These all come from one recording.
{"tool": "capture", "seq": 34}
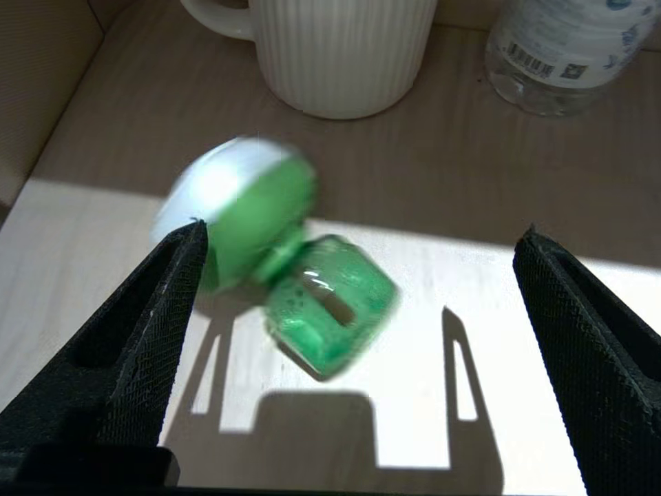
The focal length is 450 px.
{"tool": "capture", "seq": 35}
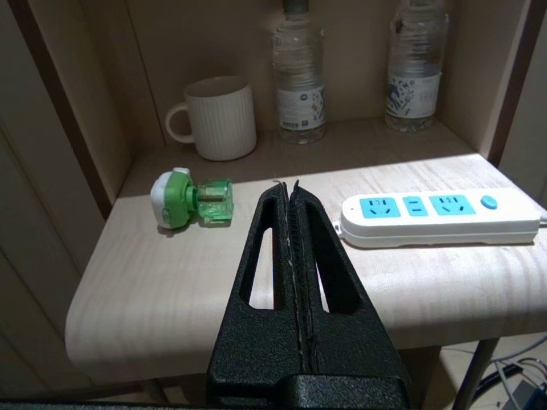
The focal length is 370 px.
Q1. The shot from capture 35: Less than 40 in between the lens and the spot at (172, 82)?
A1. yes

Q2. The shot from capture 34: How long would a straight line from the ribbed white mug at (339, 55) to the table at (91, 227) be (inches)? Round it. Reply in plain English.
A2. A straight line from the ribbed white mug at (339, 55) to the table at (91, 227) would be 5 in long.

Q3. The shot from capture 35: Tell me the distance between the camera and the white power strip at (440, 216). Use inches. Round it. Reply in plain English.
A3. Relative to the camera, the white power strip at (440, 216) sits at a depth of 14 in.

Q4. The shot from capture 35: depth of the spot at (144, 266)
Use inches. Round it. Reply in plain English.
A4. The depth of the spot at (144, 266) is 14 in.

